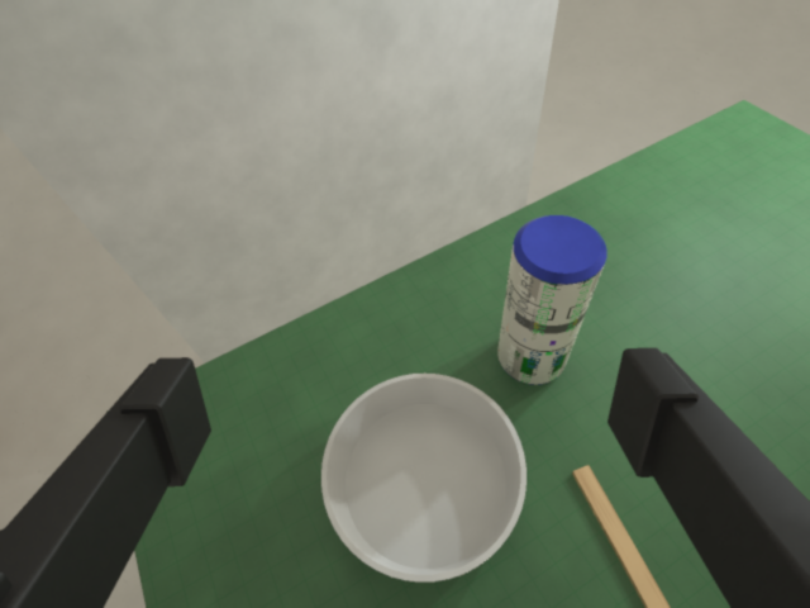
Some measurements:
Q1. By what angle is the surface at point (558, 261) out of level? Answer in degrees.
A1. 0

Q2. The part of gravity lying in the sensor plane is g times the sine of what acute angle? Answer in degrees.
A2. 36

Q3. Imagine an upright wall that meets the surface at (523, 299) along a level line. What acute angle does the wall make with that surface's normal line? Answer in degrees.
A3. 90

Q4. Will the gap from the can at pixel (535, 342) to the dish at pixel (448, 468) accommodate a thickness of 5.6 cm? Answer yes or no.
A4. no

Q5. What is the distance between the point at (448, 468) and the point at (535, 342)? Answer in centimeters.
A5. 10.7

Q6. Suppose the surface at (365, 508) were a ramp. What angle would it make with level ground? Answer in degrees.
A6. 0

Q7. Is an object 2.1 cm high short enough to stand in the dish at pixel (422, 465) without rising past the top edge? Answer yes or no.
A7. yes

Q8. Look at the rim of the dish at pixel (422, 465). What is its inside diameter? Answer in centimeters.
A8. 12.5

